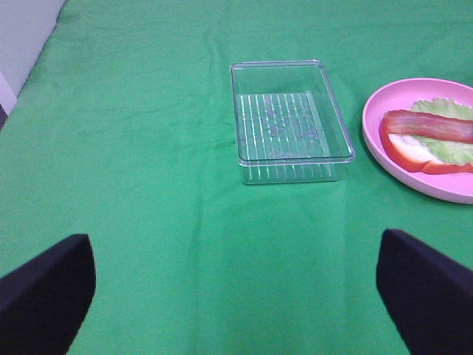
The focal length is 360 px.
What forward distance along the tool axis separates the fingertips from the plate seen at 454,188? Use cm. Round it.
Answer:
29 cm.
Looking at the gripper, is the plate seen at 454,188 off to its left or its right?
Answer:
Right.
